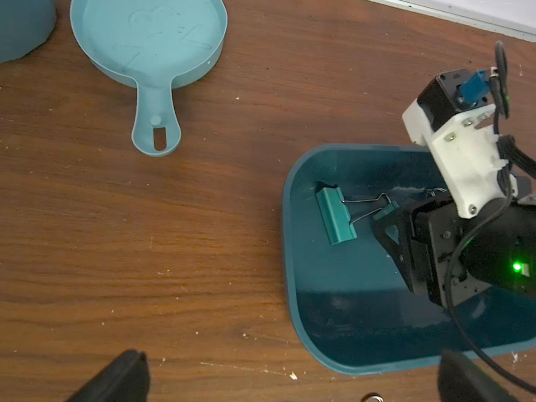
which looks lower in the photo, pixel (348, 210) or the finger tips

The finger tips are lower in the photo.

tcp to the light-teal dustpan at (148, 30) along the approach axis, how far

About 28.4 cm along the axis.

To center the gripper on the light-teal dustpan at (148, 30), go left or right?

It's left for the light-teal dustpan at (148, 30).

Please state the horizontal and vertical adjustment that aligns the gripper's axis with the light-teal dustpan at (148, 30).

It's 14.5 cm to the left and 7.5 cm up in the gripper's frame.

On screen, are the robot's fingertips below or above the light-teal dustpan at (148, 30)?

The robot's fingertips appear below the light-teal dustpan at (148, 30) in the picture.

